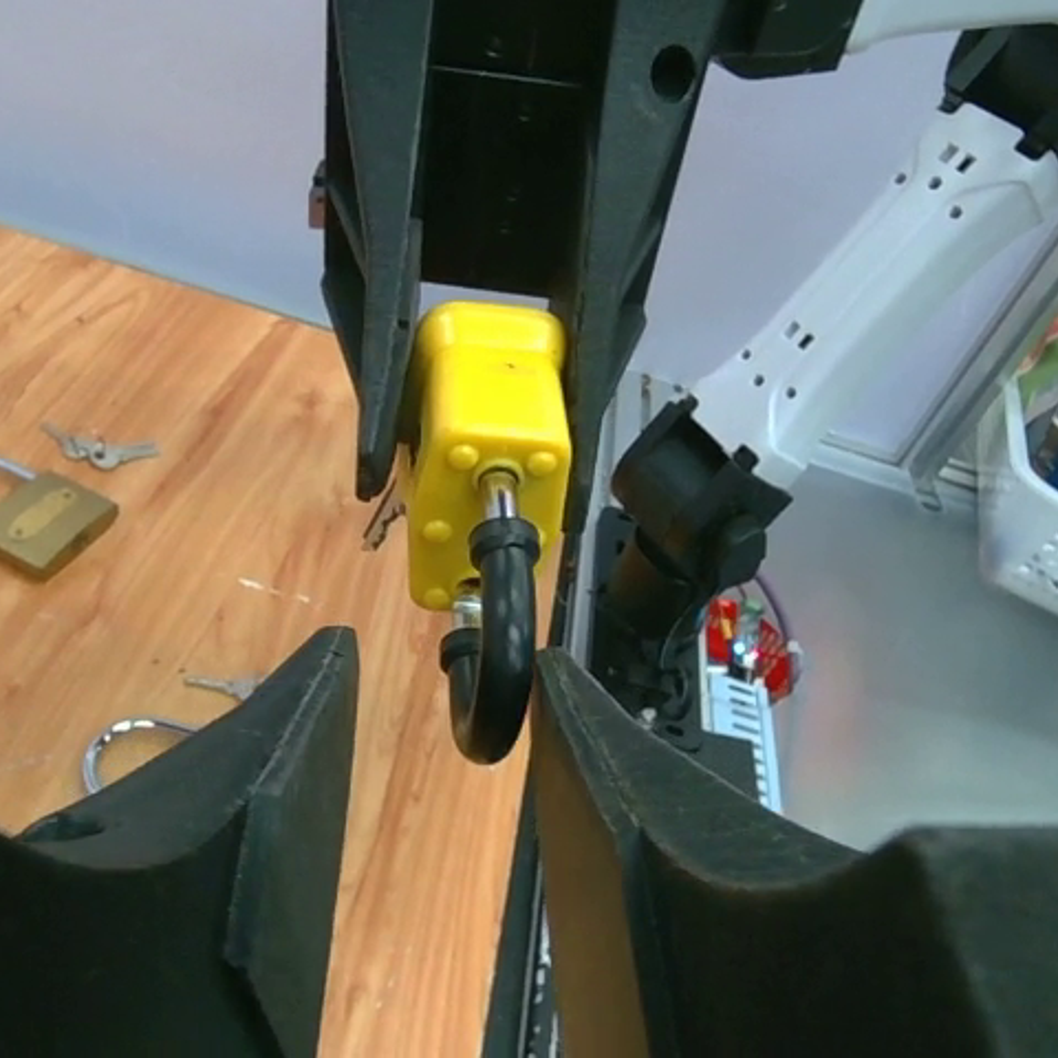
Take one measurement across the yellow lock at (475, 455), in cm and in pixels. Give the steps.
Actual span ≈ 2.4 cm
Endpoints: (414, 454), (568, 459)
Span in the image = √((568 - 414)² + (459 - 454)²) = 154 px
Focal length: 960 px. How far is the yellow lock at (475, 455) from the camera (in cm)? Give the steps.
Depth = focal length × actual span / span in the image = 960 × 2.4 / 154 = 15.0 cm
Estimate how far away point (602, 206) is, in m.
0.165
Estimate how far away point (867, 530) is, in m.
0.759
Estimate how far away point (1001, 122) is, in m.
0.429
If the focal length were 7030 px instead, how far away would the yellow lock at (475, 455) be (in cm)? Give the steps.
Depth = focal length × actual span / span in the image = 7030 × 2.4 / 154 = 109.6 cm
